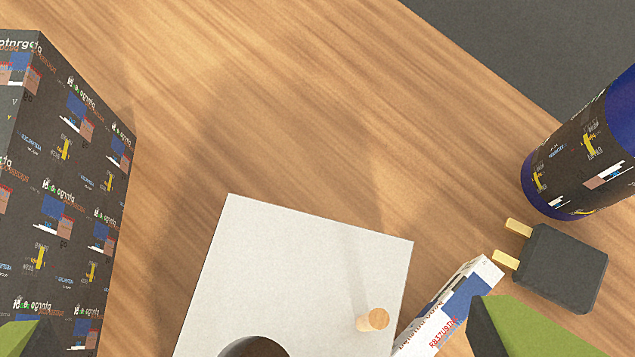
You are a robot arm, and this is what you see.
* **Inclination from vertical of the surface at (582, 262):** 90 deg
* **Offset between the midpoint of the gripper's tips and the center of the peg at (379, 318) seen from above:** 0.032 m
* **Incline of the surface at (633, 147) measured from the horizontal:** 90 deg
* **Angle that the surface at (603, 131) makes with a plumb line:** 0 deg
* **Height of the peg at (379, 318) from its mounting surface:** 0.055 m
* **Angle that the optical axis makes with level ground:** 72 deg
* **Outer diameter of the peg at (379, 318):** 0.007 m
